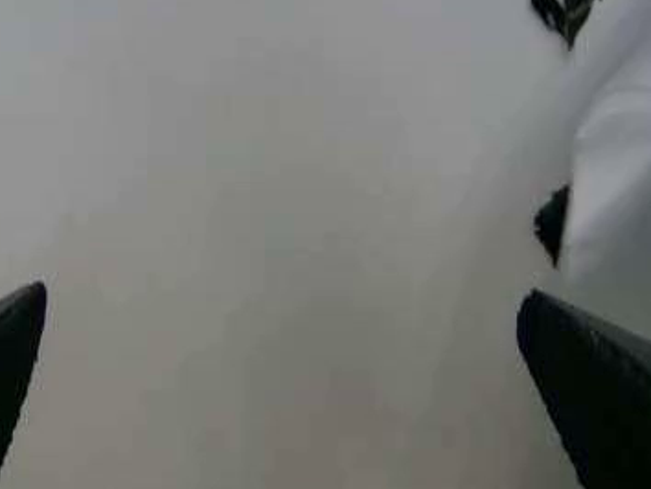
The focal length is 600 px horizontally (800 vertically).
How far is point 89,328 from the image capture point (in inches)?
16.70

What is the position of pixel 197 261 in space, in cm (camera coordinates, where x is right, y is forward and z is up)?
(-9.3, 42.6, -1.0)

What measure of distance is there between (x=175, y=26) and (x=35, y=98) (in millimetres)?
105

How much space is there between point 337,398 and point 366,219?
104mm

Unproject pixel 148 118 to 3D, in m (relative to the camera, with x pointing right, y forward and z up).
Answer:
(-0.123, 0.405, 0.066)

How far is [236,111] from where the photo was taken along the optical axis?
0.412m

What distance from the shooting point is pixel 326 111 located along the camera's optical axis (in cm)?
42.0

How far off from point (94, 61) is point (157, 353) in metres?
0.163

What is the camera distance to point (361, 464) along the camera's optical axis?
0.467 meters

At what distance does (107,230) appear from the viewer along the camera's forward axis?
0.414m

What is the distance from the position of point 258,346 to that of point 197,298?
53 millimetres

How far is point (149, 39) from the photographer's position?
397mm

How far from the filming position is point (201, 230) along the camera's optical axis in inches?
16.64

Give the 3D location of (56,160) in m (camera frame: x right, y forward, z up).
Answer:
(-0.190, 0.402, 0.045)

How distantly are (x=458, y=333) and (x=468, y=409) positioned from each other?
4.7 cm

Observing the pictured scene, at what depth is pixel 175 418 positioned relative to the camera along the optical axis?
444 millimetres

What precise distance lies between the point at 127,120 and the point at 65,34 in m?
0.059

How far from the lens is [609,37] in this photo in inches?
17.10
